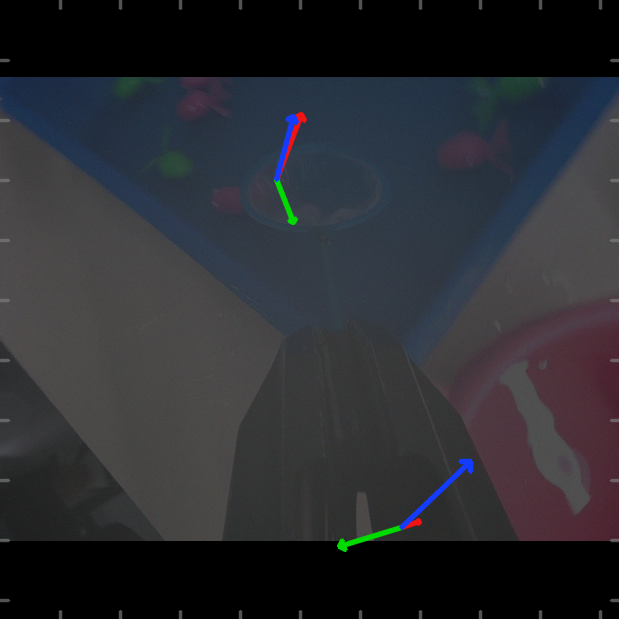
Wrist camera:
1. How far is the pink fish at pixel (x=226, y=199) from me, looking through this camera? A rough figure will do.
Approx. 223 mm
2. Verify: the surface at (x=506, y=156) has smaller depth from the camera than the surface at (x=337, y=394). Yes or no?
No
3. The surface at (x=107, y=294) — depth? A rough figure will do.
Approx. 260 mm
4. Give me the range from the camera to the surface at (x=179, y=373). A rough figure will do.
Approx. 236 mm
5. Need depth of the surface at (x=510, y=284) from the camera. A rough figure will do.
Approx. 197 mm
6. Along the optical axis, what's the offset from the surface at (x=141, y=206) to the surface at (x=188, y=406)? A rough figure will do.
Approx. 40 mm
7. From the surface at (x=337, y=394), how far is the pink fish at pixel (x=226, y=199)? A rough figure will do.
Approx. 182 mm
